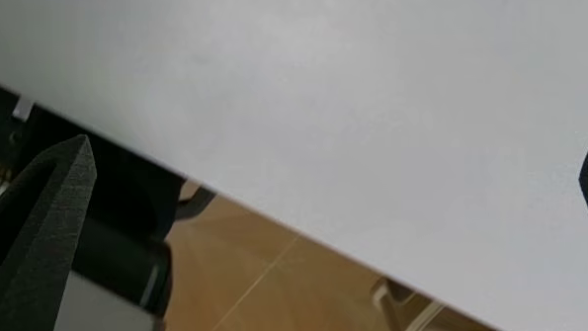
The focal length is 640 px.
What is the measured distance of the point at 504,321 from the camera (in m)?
0.36

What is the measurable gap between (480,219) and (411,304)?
90.6cm

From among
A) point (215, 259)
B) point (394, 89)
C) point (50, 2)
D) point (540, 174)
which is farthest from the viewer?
point (215, 259)

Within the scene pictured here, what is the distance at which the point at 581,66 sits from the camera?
0.27 meters

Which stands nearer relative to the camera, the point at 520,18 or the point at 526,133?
the point at 520,18

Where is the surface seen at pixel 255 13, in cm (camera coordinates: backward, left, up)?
(-24.5, 1.5, 5.7)

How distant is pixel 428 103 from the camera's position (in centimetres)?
27.1

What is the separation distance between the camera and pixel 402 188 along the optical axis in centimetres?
29.6

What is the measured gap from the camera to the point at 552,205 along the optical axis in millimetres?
308

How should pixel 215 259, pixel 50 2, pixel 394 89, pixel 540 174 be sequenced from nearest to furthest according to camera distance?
pixel 50 2, pixel 394 89, pixel 540 174, pixel 215 259

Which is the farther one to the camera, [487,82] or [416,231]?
[416,231]

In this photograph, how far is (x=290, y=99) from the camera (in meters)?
0.27

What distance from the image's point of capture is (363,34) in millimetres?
252

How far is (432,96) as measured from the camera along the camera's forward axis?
0.882 feet

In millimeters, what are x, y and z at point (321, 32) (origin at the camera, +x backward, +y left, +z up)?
(-250, -11, 51)

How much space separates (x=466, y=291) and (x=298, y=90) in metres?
0.15

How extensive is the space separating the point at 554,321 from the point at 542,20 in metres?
0.18

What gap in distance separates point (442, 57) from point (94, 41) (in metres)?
0.14

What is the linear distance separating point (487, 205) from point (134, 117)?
6.59 inches

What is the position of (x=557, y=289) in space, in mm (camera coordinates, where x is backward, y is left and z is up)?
(-341, -140, -66)

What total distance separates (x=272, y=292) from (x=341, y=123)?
3.264 ft

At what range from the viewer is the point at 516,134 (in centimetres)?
28.2
